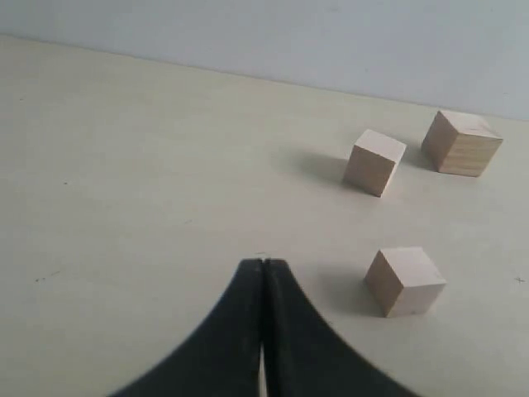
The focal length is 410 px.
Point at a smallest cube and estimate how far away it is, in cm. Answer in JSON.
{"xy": [377, 153], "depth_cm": 43.5}
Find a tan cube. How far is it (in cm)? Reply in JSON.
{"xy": [405, 281], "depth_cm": 30.8}
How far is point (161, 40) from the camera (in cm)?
63.0
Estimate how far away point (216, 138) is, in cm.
49.9
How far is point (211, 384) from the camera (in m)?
0.061
